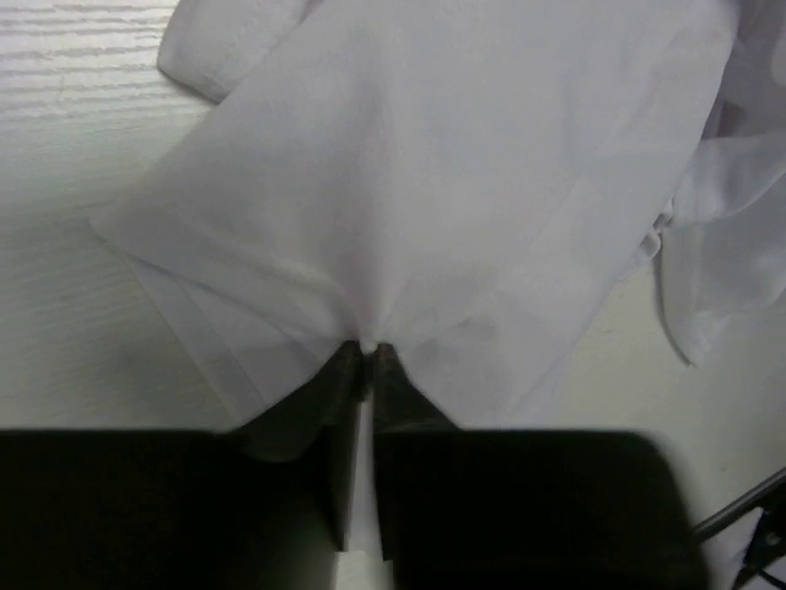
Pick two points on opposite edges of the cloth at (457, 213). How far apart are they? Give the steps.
Physical span ≈ 17.6 cm
Endpoints: (102, 213), (658, 213)
Apparent span = 658 - 102 = 556 px
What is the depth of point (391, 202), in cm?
13.5
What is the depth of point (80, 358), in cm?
13.9
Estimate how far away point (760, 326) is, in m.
0.311
